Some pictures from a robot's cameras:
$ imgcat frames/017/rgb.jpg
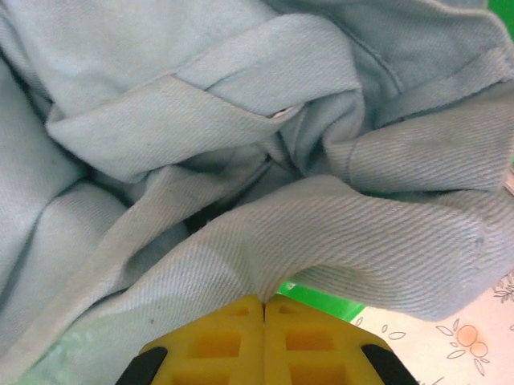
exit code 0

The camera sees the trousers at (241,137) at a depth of 0.113 metres.
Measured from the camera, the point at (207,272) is 0.091 metres away.
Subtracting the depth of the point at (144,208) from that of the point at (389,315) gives 0.078 metres.
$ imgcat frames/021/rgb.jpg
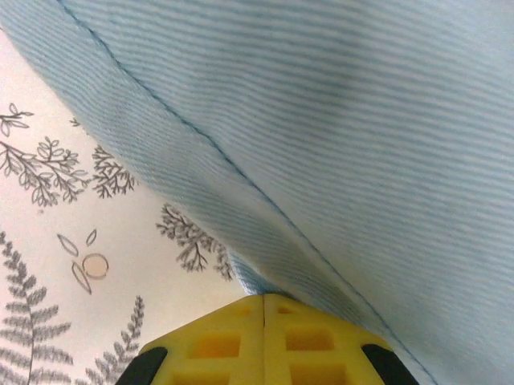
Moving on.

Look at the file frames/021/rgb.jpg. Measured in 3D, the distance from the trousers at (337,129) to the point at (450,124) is 0.027 metres.
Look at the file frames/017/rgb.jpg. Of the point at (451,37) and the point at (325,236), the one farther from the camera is the point at (451,37).
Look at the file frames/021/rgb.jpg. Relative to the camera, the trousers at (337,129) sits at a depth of 0.077 metres.
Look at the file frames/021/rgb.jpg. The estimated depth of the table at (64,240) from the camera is 0.088 metres.
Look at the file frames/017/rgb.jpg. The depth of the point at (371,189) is 0.098 metres.
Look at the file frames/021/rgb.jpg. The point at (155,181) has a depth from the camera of 0.088 metres.
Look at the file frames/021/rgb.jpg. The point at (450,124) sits 0.075 metres from the camera.
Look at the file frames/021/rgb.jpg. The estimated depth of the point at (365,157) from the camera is 0.078 metres.
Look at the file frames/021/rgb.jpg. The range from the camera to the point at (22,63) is 0.082 metres.
